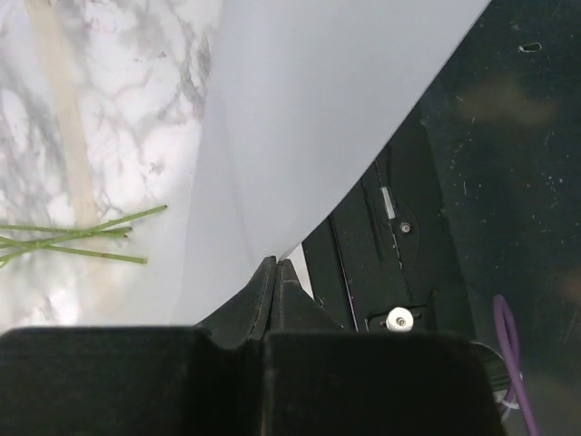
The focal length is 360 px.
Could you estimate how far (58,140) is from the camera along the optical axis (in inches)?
15.89

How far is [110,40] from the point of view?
0.406m

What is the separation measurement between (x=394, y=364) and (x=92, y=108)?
465 mm

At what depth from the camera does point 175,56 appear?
403 millimetres

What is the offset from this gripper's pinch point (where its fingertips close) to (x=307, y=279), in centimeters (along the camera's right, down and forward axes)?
(2.2, 4.4, 24.3)

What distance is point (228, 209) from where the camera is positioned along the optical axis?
394mm

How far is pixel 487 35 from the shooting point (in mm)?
393

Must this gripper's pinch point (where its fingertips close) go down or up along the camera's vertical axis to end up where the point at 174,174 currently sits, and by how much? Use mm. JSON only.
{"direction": "up", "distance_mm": 72}

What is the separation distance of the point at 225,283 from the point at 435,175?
0.259 metres

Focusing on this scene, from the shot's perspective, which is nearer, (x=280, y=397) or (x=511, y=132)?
(x=280, y=397)

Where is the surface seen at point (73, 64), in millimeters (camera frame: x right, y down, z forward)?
(-254, -183, 406)

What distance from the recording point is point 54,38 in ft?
1.337

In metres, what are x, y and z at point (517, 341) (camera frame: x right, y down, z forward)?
(0.244, 0.129, 0.382)

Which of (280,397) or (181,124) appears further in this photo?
(181,124)

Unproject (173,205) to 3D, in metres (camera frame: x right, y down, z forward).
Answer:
(-0.133, -0.019, 0.398)

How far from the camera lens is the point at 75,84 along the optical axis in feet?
1.329

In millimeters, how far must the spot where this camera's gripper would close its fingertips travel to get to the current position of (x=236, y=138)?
274

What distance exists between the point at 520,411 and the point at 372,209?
0.269 metres

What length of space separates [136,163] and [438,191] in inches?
13.30

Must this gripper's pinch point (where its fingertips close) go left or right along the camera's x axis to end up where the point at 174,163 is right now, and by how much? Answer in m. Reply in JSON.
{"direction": "left", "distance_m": 0.127}

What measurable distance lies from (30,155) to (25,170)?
17 millimetres

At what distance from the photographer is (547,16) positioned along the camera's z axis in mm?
391

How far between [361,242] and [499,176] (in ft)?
0.552

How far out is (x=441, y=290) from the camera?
38.5 centimetres
